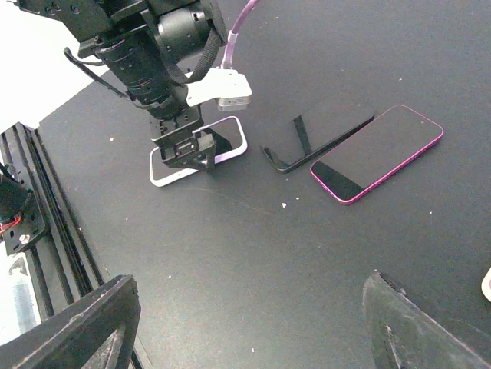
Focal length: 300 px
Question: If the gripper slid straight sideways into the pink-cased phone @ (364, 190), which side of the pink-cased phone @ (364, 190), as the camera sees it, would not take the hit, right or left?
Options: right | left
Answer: right

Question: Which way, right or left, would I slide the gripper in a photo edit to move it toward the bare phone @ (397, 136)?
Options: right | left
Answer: right

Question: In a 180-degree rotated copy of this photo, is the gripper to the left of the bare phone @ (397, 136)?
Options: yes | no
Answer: no

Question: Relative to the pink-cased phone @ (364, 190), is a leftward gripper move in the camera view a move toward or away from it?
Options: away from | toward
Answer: away from

